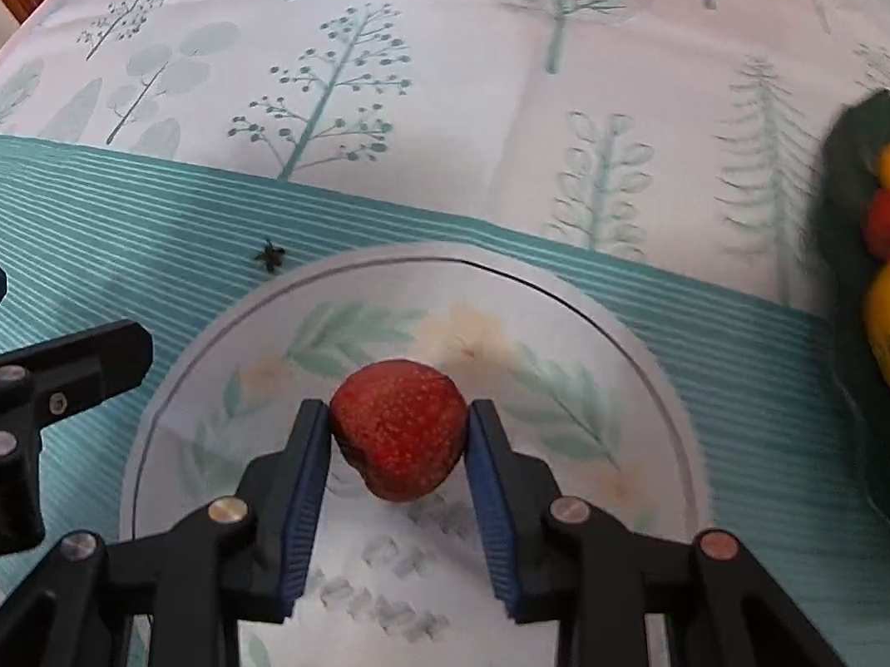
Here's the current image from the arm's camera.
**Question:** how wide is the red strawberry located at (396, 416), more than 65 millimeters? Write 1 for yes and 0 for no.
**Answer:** 0

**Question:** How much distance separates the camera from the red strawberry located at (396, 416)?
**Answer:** Roughly 108 millimeters.

